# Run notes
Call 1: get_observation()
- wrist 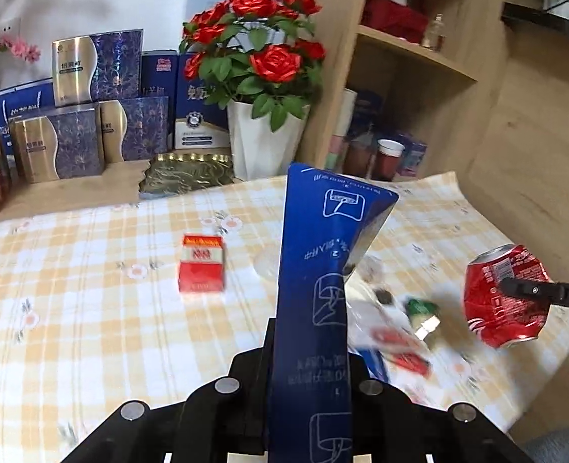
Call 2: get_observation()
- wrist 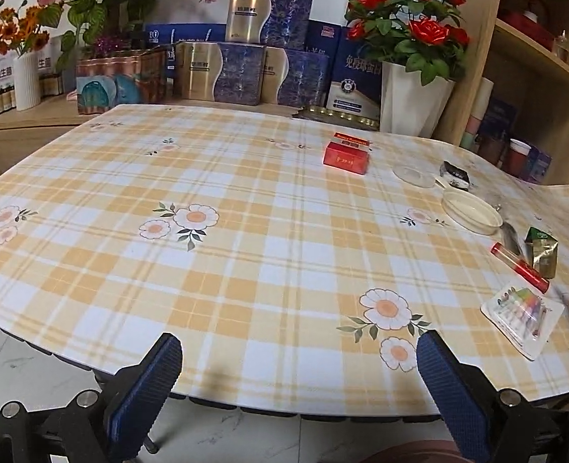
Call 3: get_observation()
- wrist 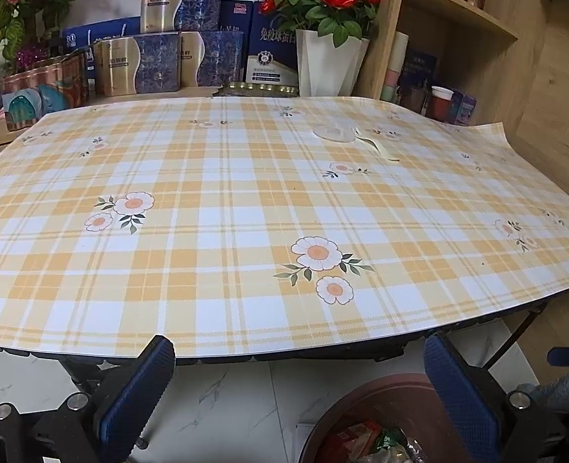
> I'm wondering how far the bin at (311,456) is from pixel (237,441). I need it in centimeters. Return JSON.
{"answer_cm": 35.9}
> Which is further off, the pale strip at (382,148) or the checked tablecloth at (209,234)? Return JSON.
{"answer": "pale strip"}
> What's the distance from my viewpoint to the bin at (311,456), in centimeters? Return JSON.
{"answer_cm": 24.1}
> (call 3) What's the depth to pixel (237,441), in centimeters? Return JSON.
{"answer_cm": 51.2}
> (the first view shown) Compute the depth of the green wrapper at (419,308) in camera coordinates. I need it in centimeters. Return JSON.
{"answer_cm": 36.4}
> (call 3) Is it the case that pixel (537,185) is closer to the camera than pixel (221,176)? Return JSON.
{"answer": false}
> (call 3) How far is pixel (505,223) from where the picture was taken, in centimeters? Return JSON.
{"answer_cm": 33.0}
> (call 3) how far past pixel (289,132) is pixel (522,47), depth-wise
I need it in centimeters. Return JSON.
{"answer_cm": 13.0}
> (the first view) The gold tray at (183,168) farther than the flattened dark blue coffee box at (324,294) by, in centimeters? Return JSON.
{"answer_cm": 61.0}
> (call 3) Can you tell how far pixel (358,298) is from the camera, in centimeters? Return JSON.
{"answer_cm": 20.7}
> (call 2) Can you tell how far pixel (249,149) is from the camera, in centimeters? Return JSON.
{"answer_cm": 41.0}
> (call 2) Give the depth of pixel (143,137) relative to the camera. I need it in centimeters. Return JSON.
{"answer_cm": 41.1}
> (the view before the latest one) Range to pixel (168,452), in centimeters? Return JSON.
{"answer_cm": 46.2}
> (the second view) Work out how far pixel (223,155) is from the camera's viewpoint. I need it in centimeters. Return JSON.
{"answer_cm": 38.1}
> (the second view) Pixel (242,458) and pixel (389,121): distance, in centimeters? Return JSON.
{"answer_cm": 78.9}
